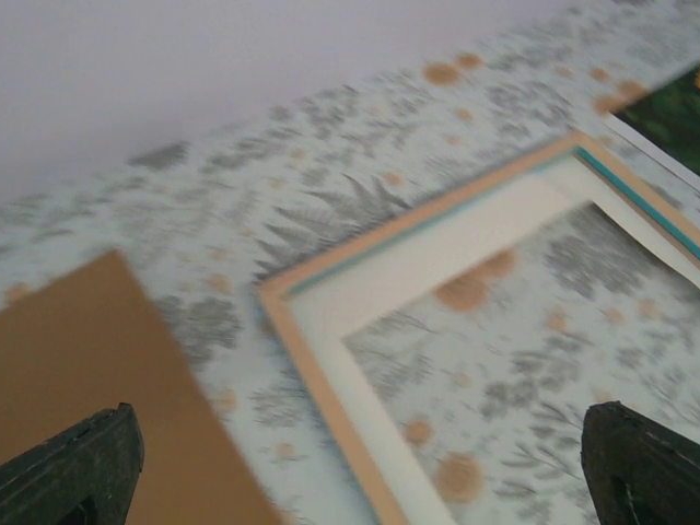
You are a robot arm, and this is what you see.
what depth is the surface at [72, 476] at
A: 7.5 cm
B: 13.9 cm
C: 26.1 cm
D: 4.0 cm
A
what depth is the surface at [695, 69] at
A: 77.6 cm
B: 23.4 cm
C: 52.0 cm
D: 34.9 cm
C
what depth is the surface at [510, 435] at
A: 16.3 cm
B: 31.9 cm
B
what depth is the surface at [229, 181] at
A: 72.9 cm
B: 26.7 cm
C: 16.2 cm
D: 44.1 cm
D
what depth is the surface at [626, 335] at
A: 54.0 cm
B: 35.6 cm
B
